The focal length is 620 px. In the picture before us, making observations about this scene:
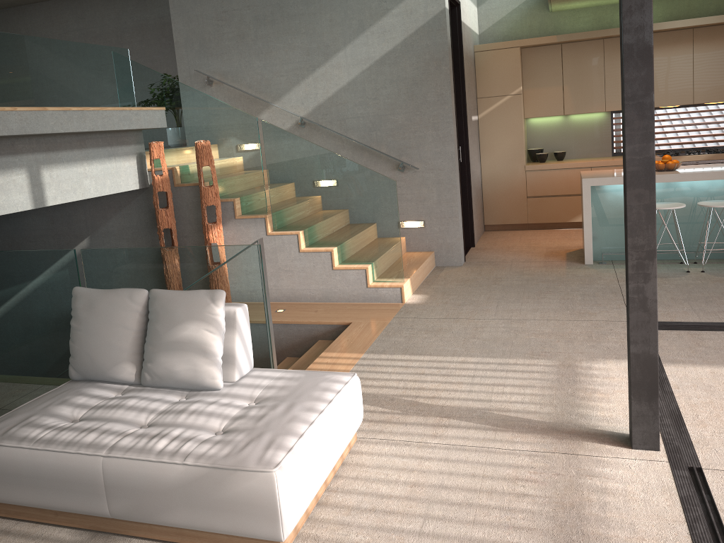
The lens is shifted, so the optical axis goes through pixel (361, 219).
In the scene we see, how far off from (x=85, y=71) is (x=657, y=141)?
726cm

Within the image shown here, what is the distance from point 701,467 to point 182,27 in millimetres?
6866

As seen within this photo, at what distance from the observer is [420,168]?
271 inches

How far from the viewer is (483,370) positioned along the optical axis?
405 cm

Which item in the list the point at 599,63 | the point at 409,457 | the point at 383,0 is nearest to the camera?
the point at 409,457

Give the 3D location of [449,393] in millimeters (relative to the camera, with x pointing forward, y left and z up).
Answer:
(3750, -524, -1047)

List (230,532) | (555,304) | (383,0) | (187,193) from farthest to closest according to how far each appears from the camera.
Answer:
(383,0), (187,193), (555,304), (230,532)

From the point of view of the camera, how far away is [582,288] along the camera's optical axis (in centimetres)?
566

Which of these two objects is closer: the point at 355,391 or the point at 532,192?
the point at 355,391

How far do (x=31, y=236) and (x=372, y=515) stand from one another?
18.8 feet

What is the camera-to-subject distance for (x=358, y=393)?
126 inches

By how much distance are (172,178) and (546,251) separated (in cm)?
424

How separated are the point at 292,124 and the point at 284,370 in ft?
14.4

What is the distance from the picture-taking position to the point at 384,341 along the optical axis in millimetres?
4730

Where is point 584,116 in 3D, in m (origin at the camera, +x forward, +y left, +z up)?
(8.76, -3.12, 1.44)

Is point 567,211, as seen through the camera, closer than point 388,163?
No

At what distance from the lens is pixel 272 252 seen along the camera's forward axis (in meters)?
6.02

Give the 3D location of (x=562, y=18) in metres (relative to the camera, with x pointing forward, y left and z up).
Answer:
(8.64, -2.77, 2.77)

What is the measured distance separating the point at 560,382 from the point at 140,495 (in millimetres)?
2436

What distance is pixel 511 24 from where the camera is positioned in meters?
8.85

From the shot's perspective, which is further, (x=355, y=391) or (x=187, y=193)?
(x=187, y=193)

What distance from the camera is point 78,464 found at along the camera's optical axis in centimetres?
259

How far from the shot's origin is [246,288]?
3.82 meters
